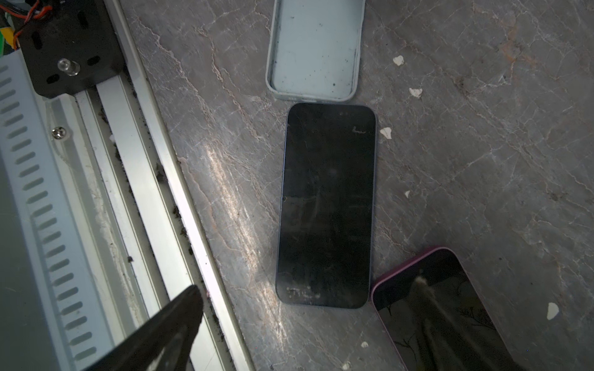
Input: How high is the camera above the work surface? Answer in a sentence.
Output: The camera is at 6.8 inches.
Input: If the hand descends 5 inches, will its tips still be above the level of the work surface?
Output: No.
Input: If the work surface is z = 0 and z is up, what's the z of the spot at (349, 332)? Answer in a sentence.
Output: Its height is 0.0 inches.
